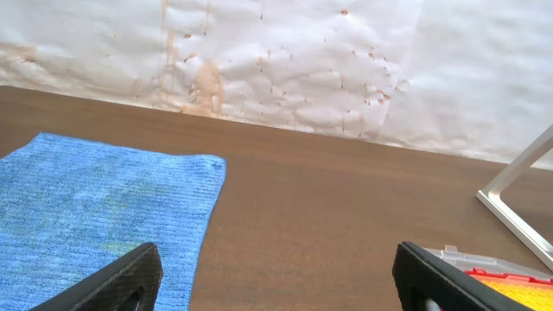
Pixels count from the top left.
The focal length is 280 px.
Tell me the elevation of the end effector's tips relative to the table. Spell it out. seven inches
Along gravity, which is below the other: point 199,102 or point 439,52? point 199,102
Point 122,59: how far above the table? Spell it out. four inches
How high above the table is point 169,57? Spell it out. four inches
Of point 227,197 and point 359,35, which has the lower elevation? point 227,197
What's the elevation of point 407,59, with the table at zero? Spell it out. seven inches
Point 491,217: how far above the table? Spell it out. zero inches
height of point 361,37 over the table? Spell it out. eight inches
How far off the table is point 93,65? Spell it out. three inches
